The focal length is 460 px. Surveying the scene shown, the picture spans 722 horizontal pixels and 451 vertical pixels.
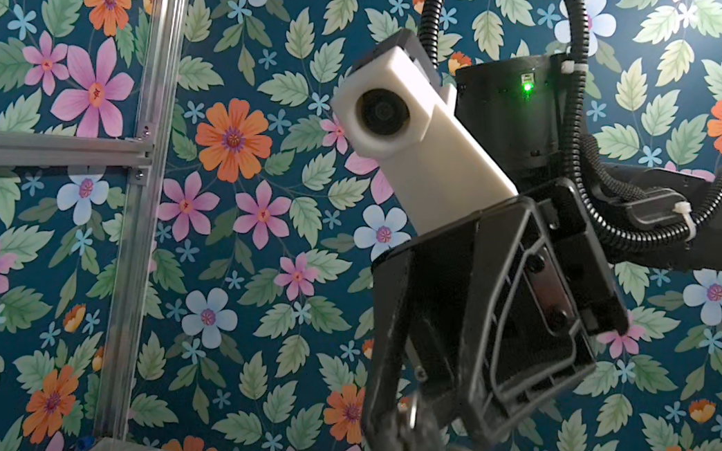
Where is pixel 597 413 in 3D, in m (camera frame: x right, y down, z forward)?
(0.365, 0.268, 0.706)

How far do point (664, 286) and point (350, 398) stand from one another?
19.96 inches

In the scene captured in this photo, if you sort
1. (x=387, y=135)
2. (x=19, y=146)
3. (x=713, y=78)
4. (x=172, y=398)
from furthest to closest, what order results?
(x=172, y=398), (x=713, y=78), (x=19, y=146), (x=387, y=135)

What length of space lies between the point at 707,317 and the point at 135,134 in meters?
0.90

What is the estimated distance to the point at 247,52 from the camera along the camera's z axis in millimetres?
720

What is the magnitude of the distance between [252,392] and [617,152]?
2.162 ft

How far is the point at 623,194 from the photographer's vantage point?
262 mm

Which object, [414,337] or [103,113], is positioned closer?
[414,337]

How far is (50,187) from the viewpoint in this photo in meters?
0.60

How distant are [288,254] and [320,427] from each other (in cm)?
25.8

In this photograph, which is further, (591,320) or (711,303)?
(711,303)

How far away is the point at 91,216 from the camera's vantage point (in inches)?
26.92

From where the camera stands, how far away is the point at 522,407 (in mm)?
150

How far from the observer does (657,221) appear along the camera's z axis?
0.25m

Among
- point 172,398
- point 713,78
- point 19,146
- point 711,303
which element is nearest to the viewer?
point 19,146

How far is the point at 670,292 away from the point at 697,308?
46 mm

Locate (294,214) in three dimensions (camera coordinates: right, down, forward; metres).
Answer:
(-0.098, -0.019, 0.738)

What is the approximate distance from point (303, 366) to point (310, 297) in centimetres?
10.1

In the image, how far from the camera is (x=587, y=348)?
17.2cm

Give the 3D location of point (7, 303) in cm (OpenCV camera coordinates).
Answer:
(-39.3, 7.7, 58.5)

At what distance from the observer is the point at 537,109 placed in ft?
0.79

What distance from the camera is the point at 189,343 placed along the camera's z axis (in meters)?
0.79

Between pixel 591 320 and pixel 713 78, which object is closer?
pixel 591 320
